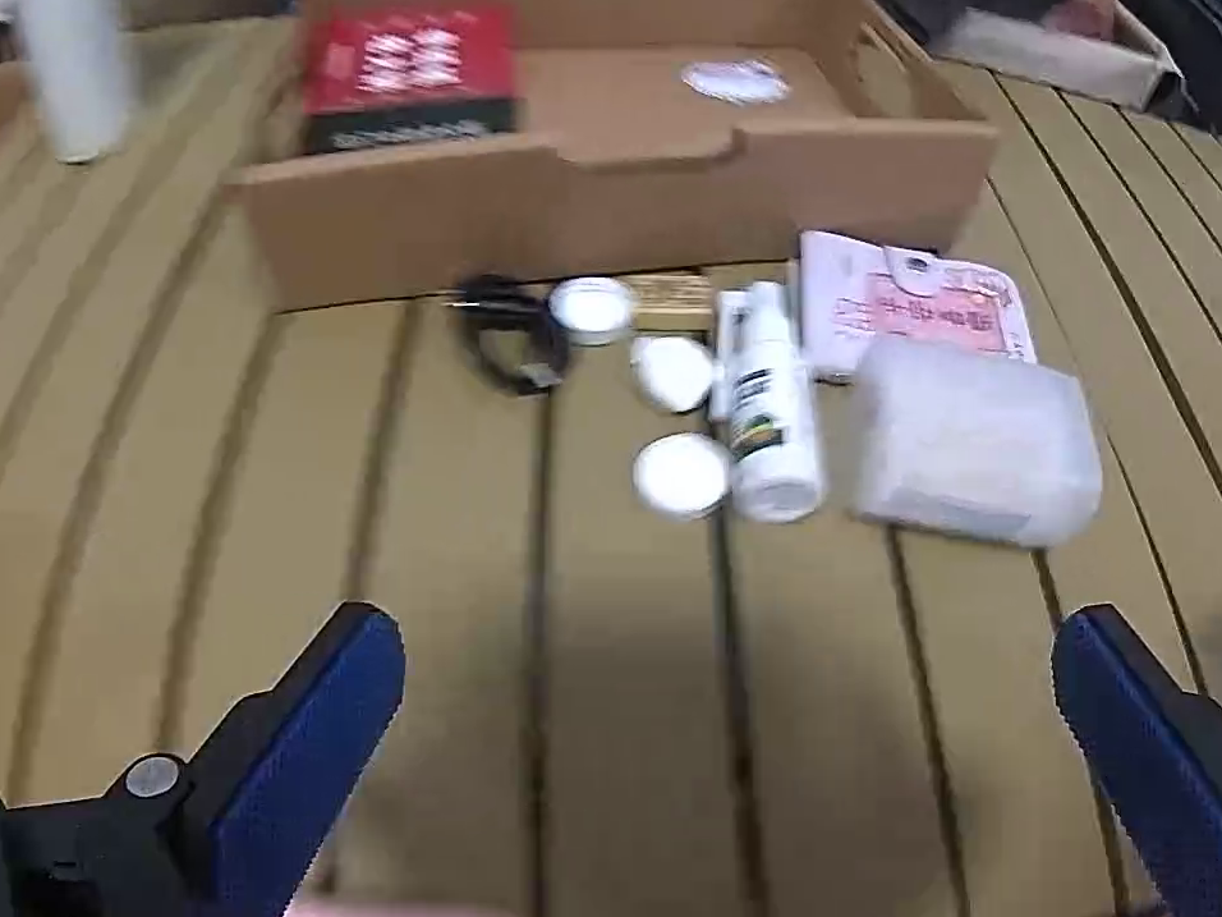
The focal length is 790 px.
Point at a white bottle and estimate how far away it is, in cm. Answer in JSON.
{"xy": [779, 478], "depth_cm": 23.4}
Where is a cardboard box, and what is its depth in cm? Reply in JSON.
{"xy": [629, 161], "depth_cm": 27.6}
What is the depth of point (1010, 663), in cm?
23.4
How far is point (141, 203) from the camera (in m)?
0.305
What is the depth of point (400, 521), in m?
0.233
